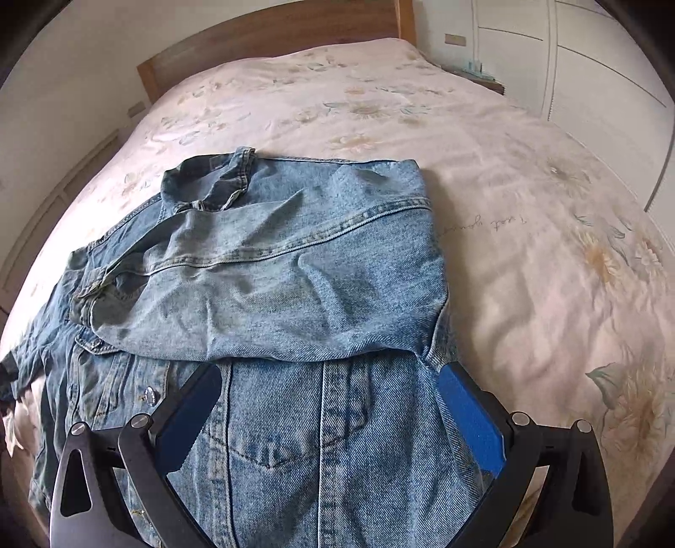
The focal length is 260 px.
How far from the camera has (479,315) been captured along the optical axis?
0.579 ft

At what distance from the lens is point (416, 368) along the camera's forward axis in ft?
0.525

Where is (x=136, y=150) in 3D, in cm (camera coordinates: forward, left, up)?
(70.8, 78.0, 55.0)

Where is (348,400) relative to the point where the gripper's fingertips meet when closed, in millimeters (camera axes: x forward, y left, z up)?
(24, -9, -33)

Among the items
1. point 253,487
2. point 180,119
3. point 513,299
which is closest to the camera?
point 253,487

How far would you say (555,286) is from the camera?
0.573 feet

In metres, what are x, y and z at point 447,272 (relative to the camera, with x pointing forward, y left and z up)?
(0.201, -0.094, 0.013)

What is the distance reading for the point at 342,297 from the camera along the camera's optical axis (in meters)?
0.188

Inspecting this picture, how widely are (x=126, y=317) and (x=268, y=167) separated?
0.858 feet

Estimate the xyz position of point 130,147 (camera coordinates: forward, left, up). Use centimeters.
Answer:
(79.4, 93.4, 65.0)

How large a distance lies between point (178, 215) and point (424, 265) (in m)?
0.271

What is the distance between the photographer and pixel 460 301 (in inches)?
7.31

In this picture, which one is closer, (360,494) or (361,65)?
(360,494)

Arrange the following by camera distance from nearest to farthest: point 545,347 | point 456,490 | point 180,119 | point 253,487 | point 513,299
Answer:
point 456,490 < point 253,487 < point 545,347 < point 513,299 < point 180,119

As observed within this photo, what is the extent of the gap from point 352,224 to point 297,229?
0.058m

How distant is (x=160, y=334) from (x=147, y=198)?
33.9cm

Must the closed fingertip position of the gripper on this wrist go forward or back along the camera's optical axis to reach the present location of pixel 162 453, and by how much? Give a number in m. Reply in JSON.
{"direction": "back", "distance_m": 0.077}

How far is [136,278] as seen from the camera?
0.241m

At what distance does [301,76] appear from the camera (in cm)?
83.1

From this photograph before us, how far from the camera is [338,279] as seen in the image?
198mm

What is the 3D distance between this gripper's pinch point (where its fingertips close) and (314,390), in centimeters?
4.5

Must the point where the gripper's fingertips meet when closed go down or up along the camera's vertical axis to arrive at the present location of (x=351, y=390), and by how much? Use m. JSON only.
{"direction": "down", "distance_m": 0.028}

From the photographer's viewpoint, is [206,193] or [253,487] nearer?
[253,487]

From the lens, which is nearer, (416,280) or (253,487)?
(253,487)

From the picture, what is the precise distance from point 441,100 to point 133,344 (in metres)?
0.715

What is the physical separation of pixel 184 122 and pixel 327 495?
1.127 m

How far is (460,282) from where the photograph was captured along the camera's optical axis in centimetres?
19.5
